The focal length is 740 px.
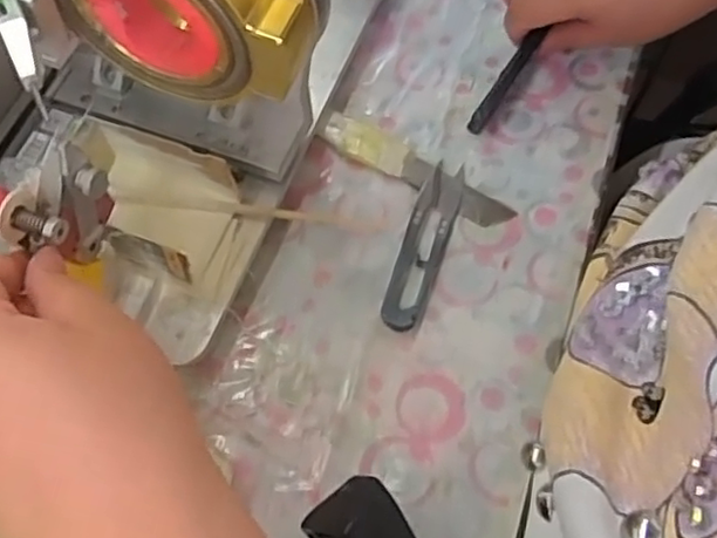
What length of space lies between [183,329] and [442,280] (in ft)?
0.451

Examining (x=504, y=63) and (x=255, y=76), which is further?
(x=504, y=63)

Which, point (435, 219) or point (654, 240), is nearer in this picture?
point (654, 240)

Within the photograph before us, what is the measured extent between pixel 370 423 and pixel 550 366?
0.094m

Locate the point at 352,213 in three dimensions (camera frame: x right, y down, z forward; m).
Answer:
(-0.004, -0.031, 0.410)

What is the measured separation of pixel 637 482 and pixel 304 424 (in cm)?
15.9

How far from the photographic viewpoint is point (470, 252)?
0.404m

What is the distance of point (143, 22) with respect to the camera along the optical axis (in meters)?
0.298

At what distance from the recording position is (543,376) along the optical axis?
37.2 centimetres

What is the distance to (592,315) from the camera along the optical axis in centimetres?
32.3

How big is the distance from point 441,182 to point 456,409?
0.418 feet

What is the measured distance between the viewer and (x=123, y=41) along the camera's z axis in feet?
1.002

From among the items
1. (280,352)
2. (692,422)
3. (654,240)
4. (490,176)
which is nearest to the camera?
(692,422)

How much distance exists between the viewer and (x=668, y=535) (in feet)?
0.754

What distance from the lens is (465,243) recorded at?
0.406 metres

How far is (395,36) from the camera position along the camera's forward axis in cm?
45.6

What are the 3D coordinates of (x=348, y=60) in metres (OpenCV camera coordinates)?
(-0.006, -0.125, 0.440)

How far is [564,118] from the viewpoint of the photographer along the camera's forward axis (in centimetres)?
43.6

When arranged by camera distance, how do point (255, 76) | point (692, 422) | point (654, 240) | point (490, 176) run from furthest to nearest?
point (490, 176) → point (654, 240) → point (255, 76) → point (692, 422)

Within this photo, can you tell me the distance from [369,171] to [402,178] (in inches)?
0.76

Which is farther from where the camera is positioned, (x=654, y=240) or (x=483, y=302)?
(x=483, y=302)

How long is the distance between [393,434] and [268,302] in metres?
0.094

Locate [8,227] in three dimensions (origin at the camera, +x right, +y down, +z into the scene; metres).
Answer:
(-0.123, -0.014, 0.254)
